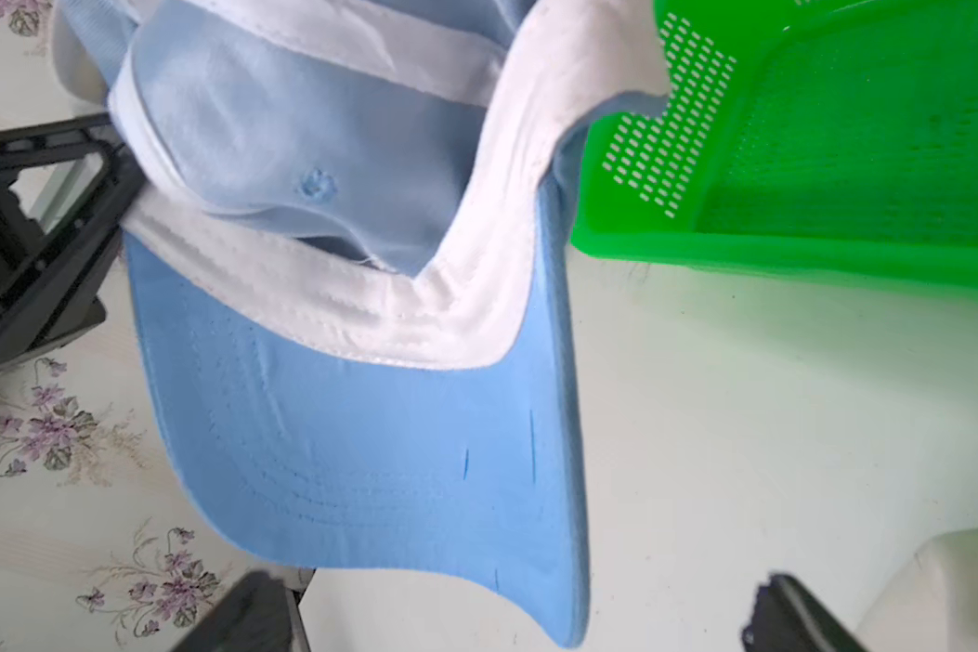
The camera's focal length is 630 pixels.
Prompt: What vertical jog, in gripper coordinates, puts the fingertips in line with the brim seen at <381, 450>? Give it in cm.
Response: 5.2 down

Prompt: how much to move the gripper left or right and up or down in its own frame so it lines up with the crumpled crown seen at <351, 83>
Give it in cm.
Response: 3.6 to the left and 5.6 up

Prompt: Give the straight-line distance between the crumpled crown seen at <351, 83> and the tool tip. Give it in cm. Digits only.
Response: 10.4

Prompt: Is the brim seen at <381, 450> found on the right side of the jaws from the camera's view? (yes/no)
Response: no

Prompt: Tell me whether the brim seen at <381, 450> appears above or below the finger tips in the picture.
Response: above

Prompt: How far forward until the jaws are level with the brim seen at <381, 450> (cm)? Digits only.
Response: 8.6

